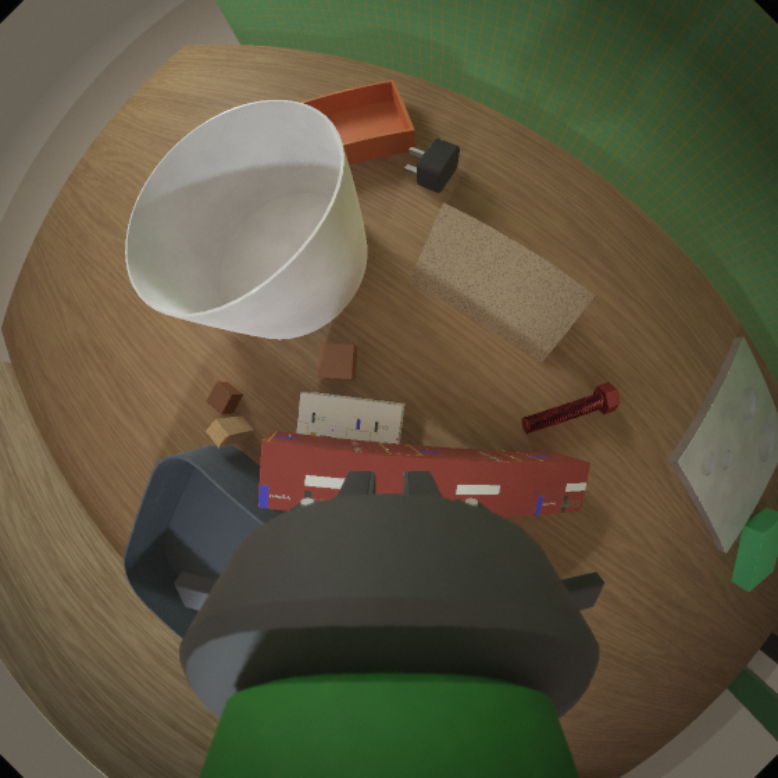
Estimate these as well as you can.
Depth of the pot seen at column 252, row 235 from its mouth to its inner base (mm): 135
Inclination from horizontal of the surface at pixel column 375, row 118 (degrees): 0
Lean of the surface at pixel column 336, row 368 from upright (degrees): 90
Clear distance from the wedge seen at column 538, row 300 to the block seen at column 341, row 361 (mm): 77
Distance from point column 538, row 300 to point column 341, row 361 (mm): 179
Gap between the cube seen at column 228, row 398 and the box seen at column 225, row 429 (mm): 9
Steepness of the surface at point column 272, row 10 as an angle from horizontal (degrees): 90
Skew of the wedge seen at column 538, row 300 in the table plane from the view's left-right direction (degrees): 31
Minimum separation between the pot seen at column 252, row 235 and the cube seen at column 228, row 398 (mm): 54
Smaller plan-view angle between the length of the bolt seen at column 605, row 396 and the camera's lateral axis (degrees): 15
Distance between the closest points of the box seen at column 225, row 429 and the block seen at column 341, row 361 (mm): 88
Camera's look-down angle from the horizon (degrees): 85
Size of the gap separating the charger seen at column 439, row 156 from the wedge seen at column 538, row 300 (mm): 46
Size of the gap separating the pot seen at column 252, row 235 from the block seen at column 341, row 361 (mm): 16
